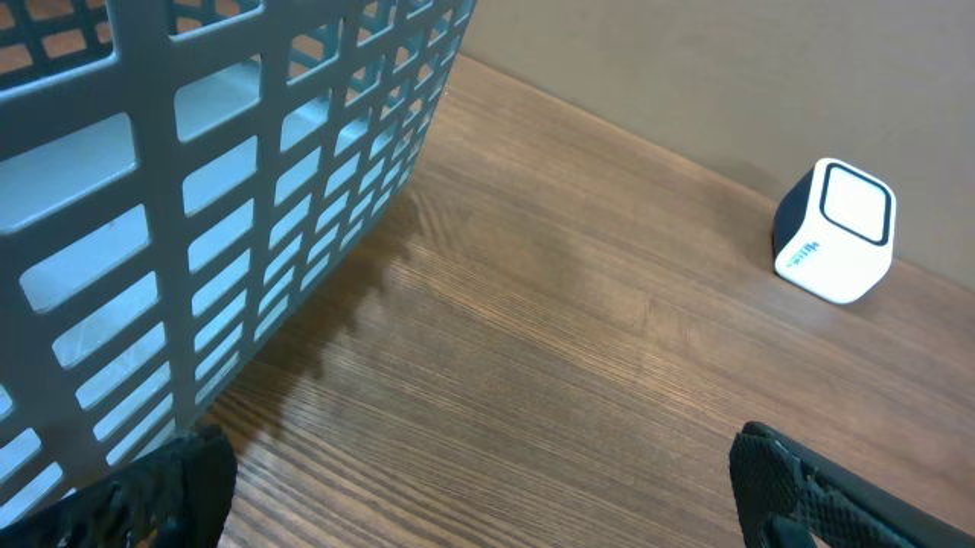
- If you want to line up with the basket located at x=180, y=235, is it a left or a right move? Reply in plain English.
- I'd say left.
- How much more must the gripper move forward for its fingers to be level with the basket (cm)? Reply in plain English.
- Still 4.3 centimeters.
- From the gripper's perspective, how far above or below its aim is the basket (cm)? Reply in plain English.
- Target offset 2.8 centimeters up.
